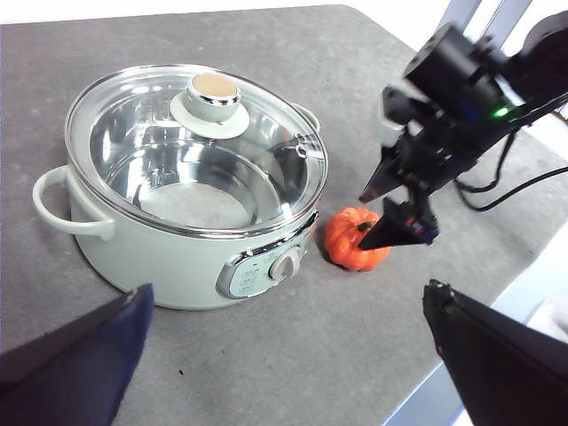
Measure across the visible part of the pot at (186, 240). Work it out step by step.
Real size ≈ 23.9 cm
Edges: (64, 129), (307, 241)
Size in pixels = √((307 − 64)² + (241 − 129)²) = 268 px
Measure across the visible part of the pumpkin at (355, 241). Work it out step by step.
Real size ≈ 8.1 cm
Edges: (343, 208), (365, 270)
Size in pixels = √((365 − 343)² + (270 − 208)²) = 66 px
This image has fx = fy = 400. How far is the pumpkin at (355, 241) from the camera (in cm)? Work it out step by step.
Depth = focal length × real size / size in pixels = 400 × 8.1 / 66 = 49.1 cm
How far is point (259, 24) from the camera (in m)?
0.90
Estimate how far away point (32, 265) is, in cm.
41.5
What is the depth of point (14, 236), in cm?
43.1
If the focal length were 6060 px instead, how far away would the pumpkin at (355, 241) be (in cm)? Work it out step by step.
Depth = focal length × real size / size in pixels = 6060 × 8.1 / 66 = 743.7 cm
